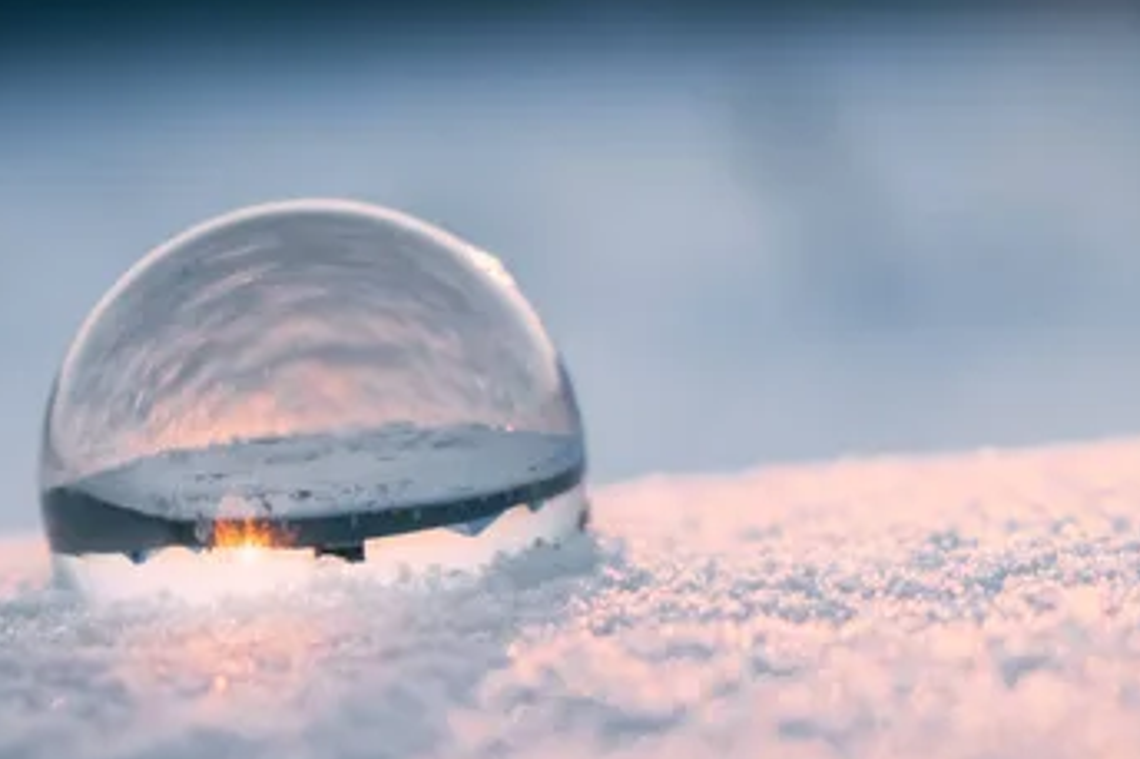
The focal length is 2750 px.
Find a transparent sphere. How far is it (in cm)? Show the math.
Position in the image: (306, 396)
Opposite edges: (48, 415), (565, 369)
Span in pixels = √((565 - 48)² + (415 - 369)²) = 519 px
Physical span ≈ 7.6 cm
Depth = focal length × physical span / span in pixels = 2750 × 7.6 / 519 = 40.3 cm
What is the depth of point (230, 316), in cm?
40.2
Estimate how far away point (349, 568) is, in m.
0.381
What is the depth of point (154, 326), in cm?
40.4
